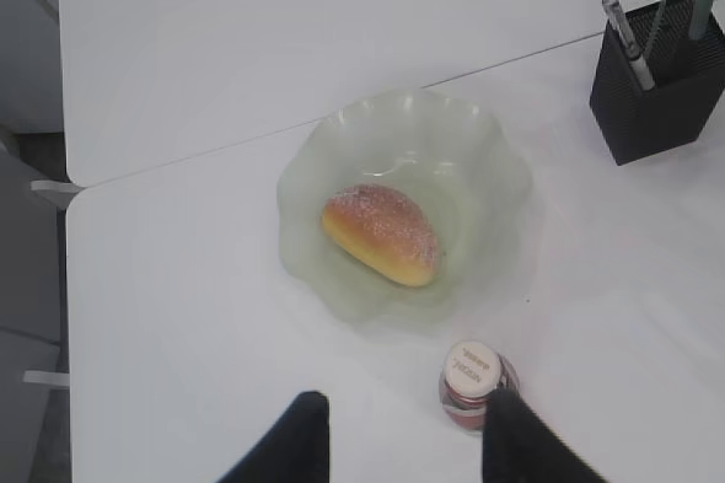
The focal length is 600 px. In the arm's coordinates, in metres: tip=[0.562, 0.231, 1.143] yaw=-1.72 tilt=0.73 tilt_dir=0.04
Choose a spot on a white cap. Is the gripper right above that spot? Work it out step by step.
White cap: pixel (473, 369)
Spot straight below the gripper: (479, 480)
Error right in the image ≈ 0.006 m
Error up in the image ≈ 0.055 m
Image right, in the arm's axes = (cos(yaw), sin(yaw)) = (cos(-1.72), sin(-1.72)) = (-0.149, -0.989)
Image up, in the arm's axes = (-sin(yaw), cos(yaw)) = (0.989, -0.149)
Move = error right × image right + error up × image up = 0.006 × (-0.149, -0.989) + 0.055 × (0.989, -0.149) = (0.054, -0.014) m
Target = tip + move = (0.562, 0.231) + (0.054, -0.014) = (0.616, 0.217) m
Distance to move = √(0.054² + (-0.014)²) = 0.056 m
Lined up (within 0.02 m)? 0.056 ≥ 0.02, so no
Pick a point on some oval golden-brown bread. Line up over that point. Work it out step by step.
Oval golden-brown bread: pixel (372, 220)
Spot straight below the gripper: (479, 480)
Error right in the image ≈ -0.074 m
Error up in the image ≈ 0.199 m
Image right, in the arm's axes = (cos(yaw), sin(yaw)) = (cos(-1.72), sin(-1.72)) = (-0.149, -0.989)
Image up, in the arm's axes = (-sin(yaw), cos(yaw)) = (0.989, -0.149)
Move = error right × image right + error up × image up = -0.074 × (-0.149, -0.989) + 0.199 × (0.989, -0.149) = (0.208, 0.044) m
Target = tip + move = (0.562, 0.231) + (0.208, 0.044) = (0.770, 0.275) m
Distance to move = √(0.208² + 0.044²) = 0.213 m
Lined up before moving (within 0.02 m)? 0.213 ≥ 0.02, so no
